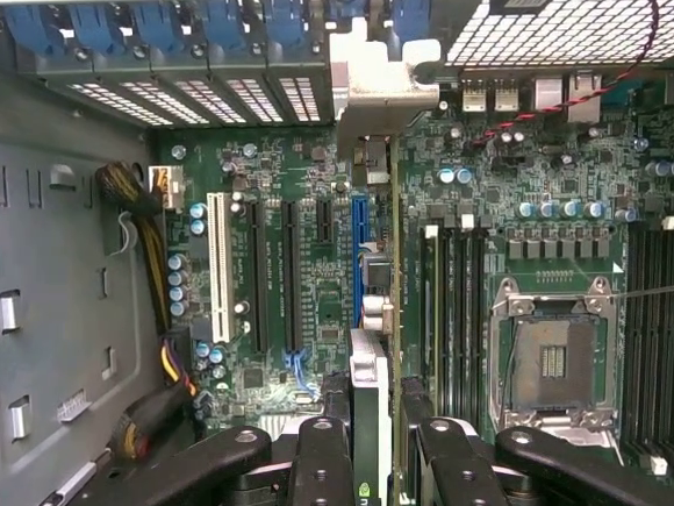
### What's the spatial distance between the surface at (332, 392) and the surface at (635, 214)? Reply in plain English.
Roughly 22.2 cm in a straight line.

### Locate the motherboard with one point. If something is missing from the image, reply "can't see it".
(277, 282)

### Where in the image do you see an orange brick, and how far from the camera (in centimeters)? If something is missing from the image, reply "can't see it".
can't see it

